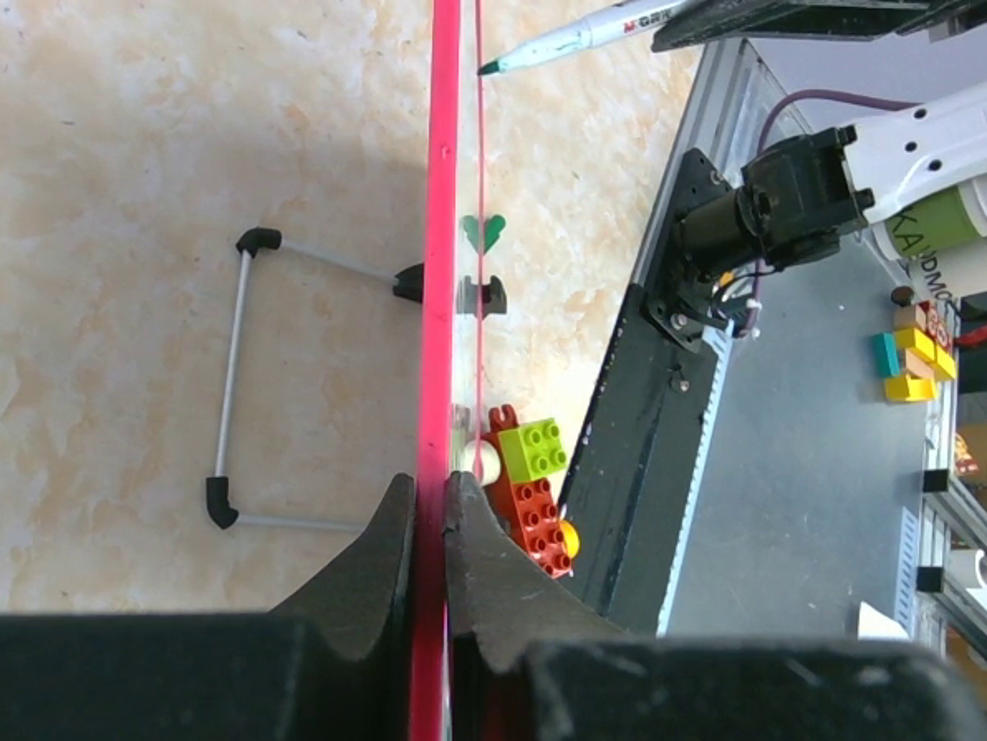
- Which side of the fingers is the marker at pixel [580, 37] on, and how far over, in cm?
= right 4.5
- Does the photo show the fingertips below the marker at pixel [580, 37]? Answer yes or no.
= Yes
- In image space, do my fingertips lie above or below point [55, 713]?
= Above
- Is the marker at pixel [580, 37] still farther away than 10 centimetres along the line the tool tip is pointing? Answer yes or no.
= Yes
